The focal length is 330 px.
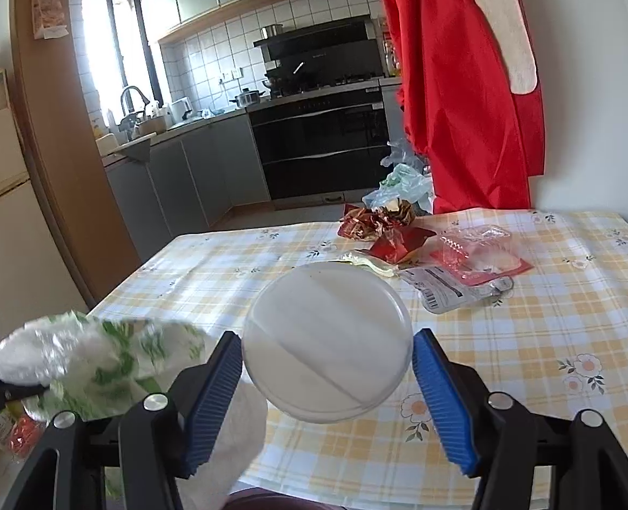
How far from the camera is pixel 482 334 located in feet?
1.227

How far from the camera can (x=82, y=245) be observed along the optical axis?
1148 millimetres

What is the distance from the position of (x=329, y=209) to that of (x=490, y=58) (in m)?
1.729

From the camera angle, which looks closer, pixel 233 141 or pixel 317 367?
pixel 317 367

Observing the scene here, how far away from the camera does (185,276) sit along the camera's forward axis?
27.84 inches

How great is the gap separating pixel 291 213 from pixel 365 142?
69.4 centimetres

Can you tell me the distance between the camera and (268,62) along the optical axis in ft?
7.506

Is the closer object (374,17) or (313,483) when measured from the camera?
(313,483)

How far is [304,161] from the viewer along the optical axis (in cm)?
217.1

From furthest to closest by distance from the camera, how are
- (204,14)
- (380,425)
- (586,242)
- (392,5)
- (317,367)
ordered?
(204,14), (392,5), (586,242), (380,425), (317,367)

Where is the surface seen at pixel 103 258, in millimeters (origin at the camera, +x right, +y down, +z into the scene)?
(-923, 16, 1250)

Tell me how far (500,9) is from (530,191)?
1.259 ft

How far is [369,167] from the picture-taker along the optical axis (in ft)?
6.800

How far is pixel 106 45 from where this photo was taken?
185.6 cm

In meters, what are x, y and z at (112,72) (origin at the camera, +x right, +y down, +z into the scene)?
(-1.604, -1.422, 1.972)

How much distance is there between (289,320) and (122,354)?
12.6 centimetres

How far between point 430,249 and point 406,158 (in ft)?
3.405

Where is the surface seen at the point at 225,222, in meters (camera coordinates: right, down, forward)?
(-0.640, -0.230, 2.332)

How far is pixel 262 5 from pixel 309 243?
2.398 m

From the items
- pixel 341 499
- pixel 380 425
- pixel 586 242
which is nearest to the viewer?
pixel 341 499

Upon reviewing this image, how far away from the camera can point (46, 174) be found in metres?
0.962

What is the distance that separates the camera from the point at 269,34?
2.127m

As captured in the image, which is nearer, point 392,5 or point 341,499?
point 341,499
